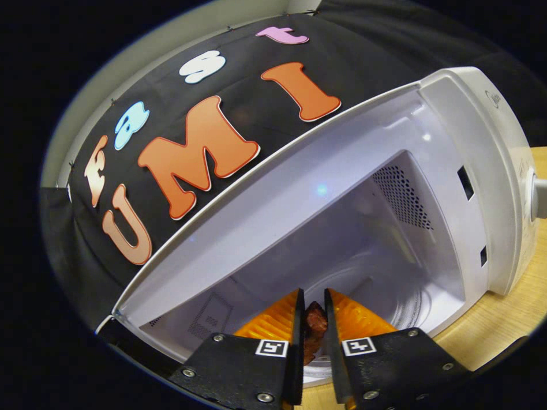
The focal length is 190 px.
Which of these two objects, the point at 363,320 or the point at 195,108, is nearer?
the point at 363,320

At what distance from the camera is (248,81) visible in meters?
0.45

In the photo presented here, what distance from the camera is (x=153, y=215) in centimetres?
50.0

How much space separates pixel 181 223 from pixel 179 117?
1.199 feet

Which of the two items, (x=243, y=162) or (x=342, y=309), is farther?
(x=243, y=162)

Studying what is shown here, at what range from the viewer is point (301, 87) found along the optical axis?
0.44 m

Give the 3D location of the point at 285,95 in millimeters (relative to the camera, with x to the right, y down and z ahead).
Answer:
(16, -353, 440)

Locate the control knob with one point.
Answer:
[540, 198]

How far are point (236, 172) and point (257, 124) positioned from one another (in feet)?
0.51

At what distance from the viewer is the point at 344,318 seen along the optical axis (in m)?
0.08

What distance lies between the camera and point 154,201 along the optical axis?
495mm

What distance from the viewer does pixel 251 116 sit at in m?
0.45

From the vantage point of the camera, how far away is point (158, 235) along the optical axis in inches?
19.82

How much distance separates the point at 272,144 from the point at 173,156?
0.970 ft

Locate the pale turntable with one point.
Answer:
[401,302]

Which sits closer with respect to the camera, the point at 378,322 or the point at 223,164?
the point at 378,322

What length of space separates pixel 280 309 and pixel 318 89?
0.58 m

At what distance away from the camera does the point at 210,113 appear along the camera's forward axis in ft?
1.50

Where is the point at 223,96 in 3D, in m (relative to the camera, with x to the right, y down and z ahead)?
(-0.170, -0.367, 0.454)
